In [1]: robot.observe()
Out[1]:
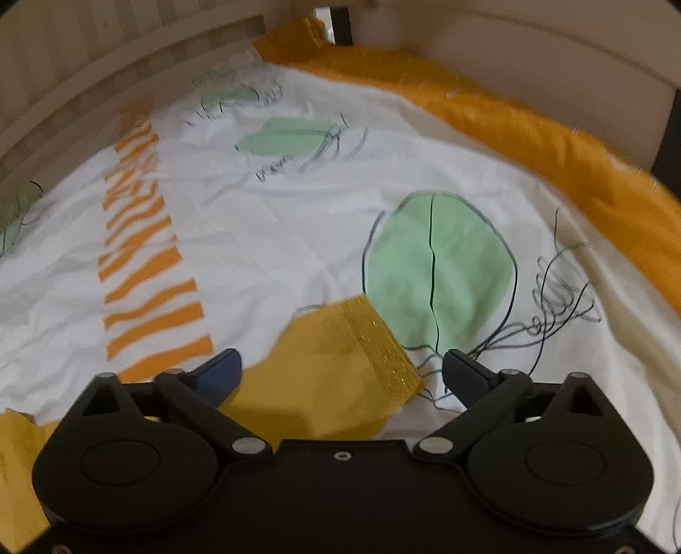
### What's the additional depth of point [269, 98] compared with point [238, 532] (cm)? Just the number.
37.1

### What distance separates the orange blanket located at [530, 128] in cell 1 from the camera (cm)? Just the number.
20.2

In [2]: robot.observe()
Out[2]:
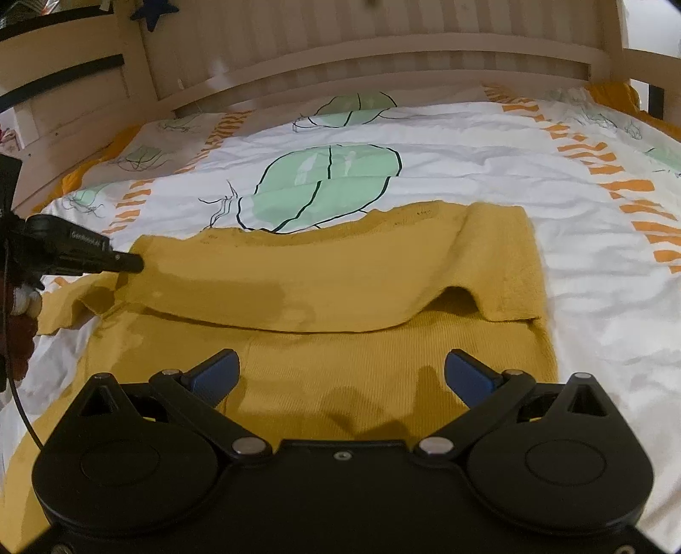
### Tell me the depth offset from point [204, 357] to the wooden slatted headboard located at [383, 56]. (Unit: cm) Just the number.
65.2

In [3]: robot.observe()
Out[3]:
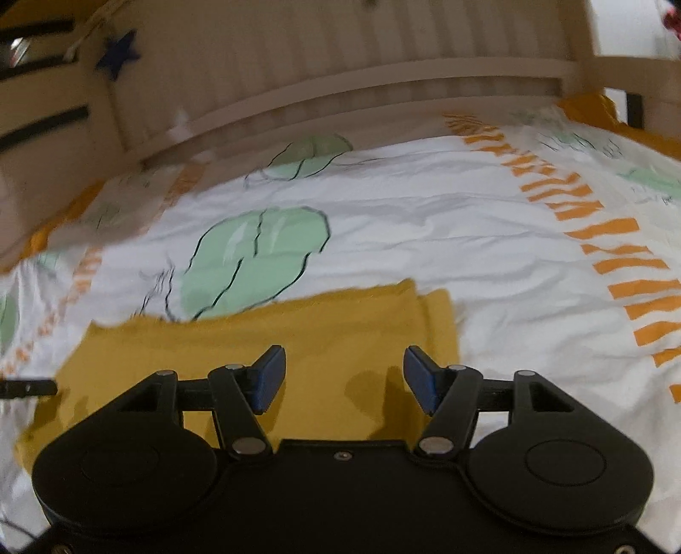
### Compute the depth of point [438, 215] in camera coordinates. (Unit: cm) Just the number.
32.9

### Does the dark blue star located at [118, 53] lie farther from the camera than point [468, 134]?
yep

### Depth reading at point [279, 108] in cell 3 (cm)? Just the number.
93.5

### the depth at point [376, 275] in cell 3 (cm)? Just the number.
27.6

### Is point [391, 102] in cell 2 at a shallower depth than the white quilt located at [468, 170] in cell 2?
nope

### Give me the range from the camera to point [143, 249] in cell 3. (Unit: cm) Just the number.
46.9

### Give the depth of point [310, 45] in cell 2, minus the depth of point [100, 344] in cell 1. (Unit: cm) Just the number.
67.5

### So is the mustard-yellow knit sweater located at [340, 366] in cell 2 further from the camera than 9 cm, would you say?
yep

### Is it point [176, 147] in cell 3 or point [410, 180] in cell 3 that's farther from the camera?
point [176, 147] in cell 3

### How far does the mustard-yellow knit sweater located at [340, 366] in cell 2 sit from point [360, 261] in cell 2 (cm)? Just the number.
9.2

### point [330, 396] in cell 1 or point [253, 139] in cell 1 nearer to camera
point [330, 396] in cell 1

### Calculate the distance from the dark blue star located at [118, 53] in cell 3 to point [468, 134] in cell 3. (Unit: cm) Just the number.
133.6

